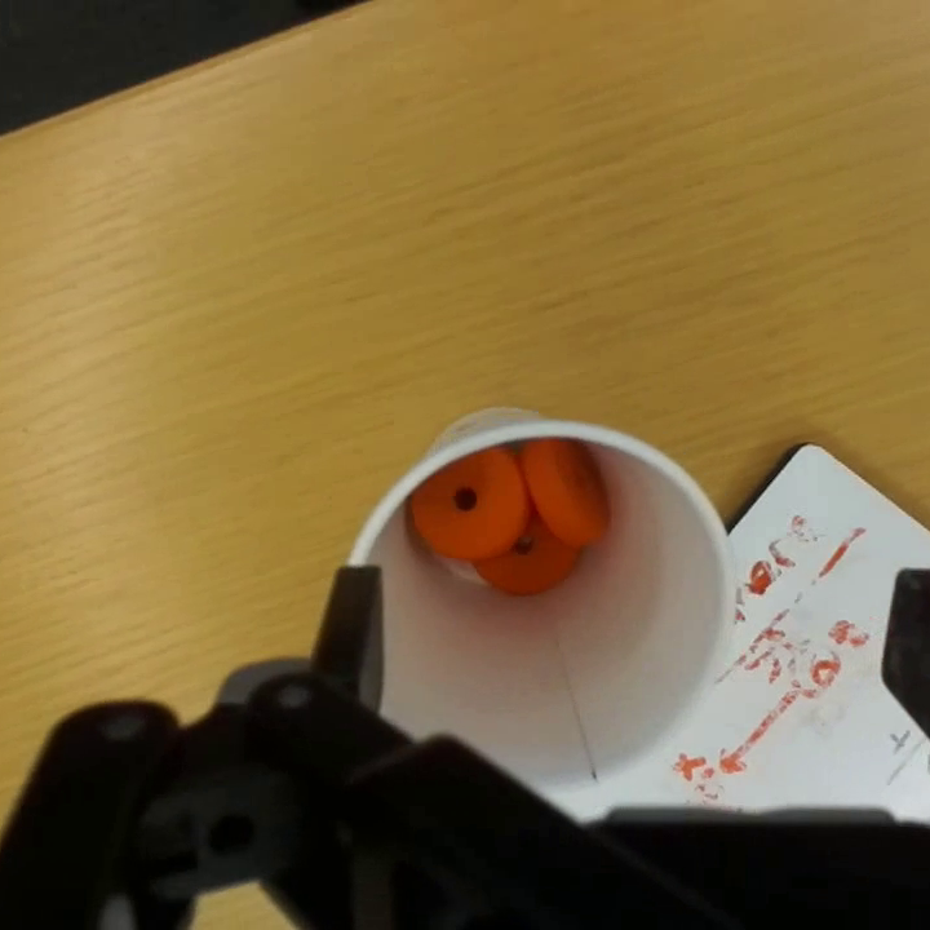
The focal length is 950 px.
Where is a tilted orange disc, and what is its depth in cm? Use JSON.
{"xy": [570, 492], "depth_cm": 29.9}
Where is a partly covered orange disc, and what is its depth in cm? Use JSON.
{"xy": [527, 567], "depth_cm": 31.2}
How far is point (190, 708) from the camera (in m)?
0.334
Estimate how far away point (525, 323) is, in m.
0.304
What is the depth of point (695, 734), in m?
0.331
